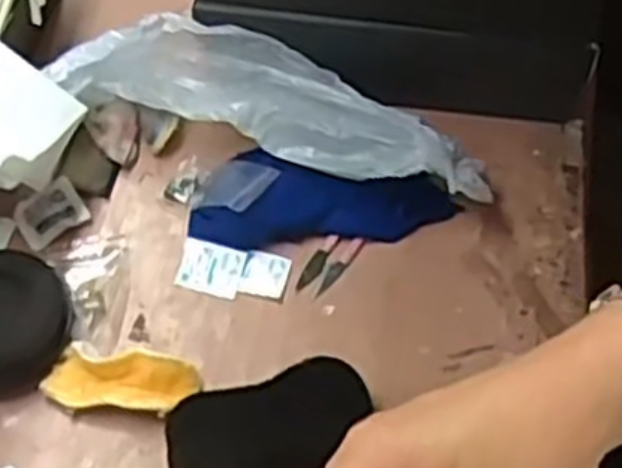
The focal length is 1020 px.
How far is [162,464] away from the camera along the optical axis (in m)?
0.66

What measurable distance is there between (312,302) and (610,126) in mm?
692

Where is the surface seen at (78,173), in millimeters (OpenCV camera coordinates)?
(-174, -46, 761)

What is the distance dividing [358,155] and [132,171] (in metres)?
0.18

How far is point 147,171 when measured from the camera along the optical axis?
0.77 m

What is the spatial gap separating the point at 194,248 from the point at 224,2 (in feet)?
0.60

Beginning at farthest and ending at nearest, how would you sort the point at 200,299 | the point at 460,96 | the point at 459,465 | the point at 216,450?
1. the point at 460,96
2. the point at 200,299
3. the point at 216,450
4. the point at 459,465

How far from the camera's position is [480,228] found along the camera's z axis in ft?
2.48

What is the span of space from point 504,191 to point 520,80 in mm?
86

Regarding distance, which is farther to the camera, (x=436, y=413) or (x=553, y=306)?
(x=553, y=306)

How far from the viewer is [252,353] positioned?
0.69m

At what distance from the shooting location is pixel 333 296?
28.52 inches

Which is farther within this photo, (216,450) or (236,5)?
(236,5)

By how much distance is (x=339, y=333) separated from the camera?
2.305ft

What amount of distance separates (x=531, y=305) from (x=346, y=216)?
0.14 m

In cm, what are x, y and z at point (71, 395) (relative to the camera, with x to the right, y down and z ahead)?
(-15.5, 10.3, 67.0)

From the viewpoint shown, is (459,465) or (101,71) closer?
(459,465)

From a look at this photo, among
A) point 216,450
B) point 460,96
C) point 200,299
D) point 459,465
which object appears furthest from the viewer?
point 460,96

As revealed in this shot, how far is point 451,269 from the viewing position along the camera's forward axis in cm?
73.6

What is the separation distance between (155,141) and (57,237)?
104 millimetres

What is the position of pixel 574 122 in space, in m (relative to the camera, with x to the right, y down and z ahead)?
(0.208, -0.089, 0.807)

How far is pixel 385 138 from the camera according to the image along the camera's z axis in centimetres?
71.2

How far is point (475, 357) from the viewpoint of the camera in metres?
0.70
